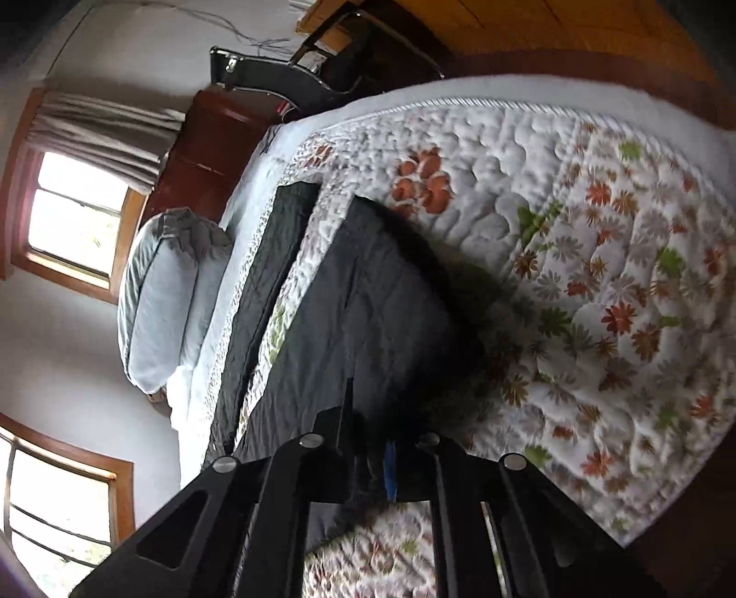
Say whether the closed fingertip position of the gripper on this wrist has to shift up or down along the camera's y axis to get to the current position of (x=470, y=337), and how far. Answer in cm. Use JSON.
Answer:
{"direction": "up", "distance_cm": 2.6}

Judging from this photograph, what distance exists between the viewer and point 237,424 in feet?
1.40

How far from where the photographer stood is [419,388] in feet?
0.42

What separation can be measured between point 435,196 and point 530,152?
7.0 centimetres

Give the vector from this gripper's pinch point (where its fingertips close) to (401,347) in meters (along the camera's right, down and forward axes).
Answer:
(0.016, -0.021, 0.008)

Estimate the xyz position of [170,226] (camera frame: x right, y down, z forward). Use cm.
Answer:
(-76.5, -34.6, 87.7)

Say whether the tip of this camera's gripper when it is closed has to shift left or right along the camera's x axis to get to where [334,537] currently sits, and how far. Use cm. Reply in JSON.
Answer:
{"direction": "left", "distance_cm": 2.7}

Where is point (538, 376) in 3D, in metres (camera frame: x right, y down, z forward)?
(0.071, 0.026, 0.100)

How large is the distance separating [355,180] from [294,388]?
213 millimetres

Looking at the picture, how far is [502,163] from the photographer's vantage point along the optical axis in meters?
0.14

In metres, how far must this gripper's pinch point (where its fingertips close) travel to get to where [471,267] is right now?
0.08

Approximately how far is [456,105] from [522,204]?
133 mm

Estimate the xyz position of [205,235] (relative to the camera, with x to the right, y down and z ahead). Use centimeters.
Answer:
(-67.8, -33.3, 102.3)

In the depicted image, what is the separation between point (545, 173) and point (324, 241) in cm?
21.8

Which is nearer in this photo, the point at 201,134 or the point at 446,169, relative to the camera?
the point at 446,169

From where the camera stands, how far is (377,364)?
0.15 m

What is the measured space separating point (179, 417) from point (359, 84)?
5.533 feet

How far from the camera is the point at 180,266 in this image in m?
0.84

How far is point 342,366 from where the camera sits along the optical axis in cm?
17.8

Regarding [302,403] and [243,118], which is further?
[243,118]

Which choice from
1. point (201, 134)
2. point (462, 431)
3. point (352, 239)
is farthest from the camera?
point (201, 134)

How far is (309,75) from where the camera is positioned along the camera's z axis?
2.477 feet

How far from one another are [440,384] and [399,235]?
3.76 inches

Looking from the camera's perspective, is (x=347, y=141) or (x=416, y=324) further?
(x=347, y=141)

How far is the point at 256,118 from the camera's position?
1.36 m

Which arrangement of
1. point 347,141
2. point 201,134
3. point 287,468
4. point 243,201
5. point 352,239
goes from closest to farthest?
point 287,468
point 352,239
point 347,141
point 243,201
point 201,134

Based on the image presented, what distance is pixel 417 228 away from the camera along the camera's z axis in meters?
0.17
